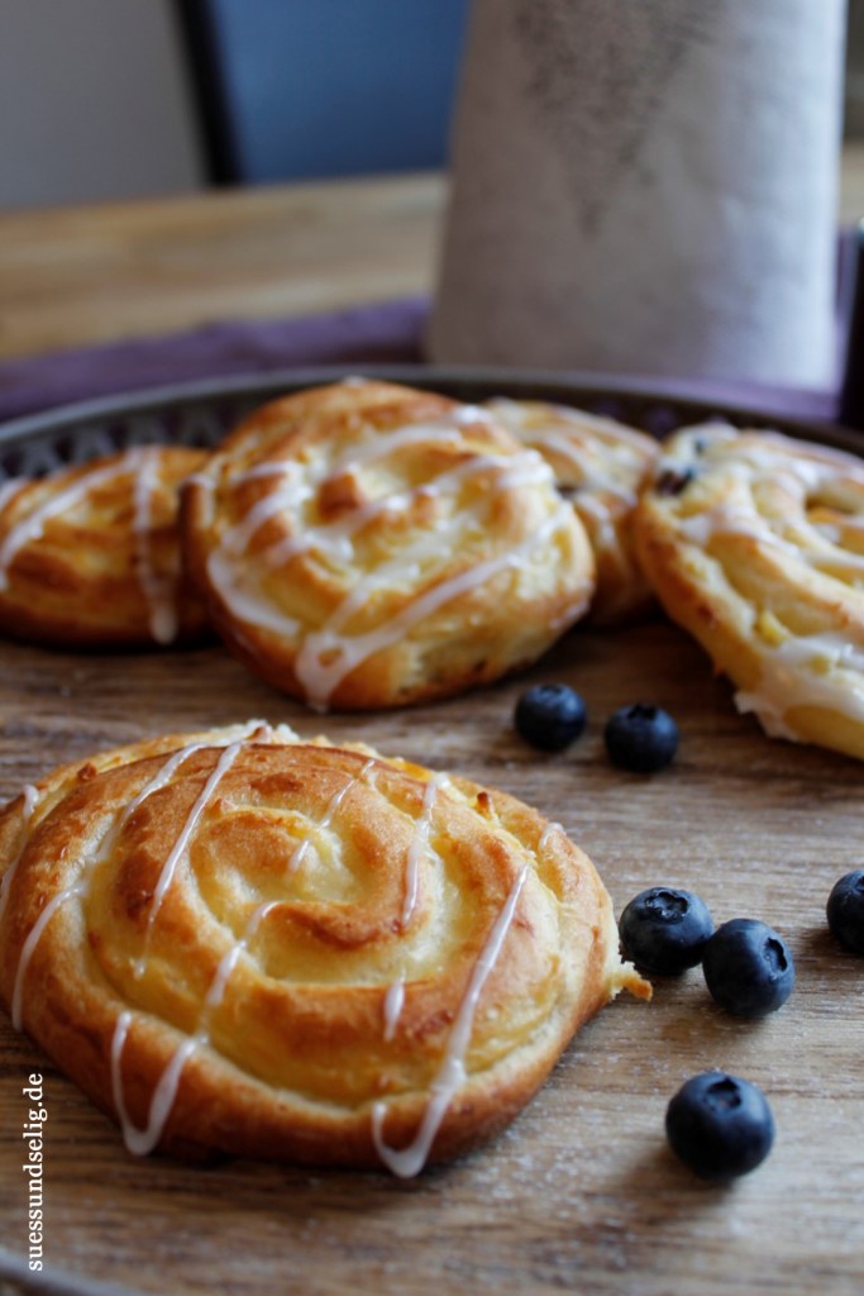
In camera coordinates, the cluster of blueberry at column 621, row 733 has a depth of 0.424m.
Seen from the camera, of the golden brown pastry at column 382, row 547 and the blueberry at column 719, row 1125 the further one is the golden brown pastry.
Measured from the camera, the farther of the spot at pixel column 478, row 200 and the spot at pixel column 735, row 649 is the spot at pixel column 478, row 200.
In camera coordinates, the spot at pixel column 235, row 870 has a depth of 0.364m.
From the lens, the spot at pixel column 593, row 441 is about 0.489m away.
Straight-line distance, the golden brown pastry at column 382, row 547 to the spot at pixel column 235, row 870: 0.103m.
